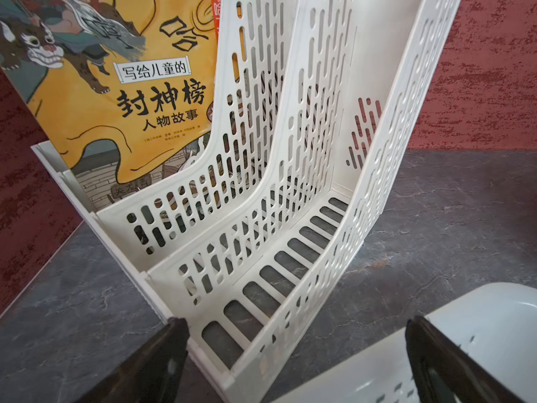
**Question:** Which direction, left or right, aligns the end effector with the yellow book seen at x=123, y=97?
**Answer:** left

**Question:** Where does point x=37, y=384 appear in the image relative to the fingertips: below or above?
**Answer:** below

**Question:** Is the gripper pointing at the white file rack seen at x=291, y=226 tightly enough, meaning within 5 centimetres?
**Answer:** nope

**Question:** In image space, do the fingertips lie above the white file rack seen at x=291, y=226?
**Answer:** nope

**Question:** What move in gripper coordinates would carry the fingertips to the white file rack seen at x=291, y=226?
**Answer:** left: 0.3 inches, down: 2.7 inches, forward: 7.0 inches

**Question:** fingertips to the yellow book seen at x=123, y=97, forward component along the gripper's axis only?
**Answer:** 5.4 inches

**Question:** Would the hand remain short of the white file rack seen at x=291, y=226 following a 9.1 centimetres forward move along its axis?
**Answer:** yep

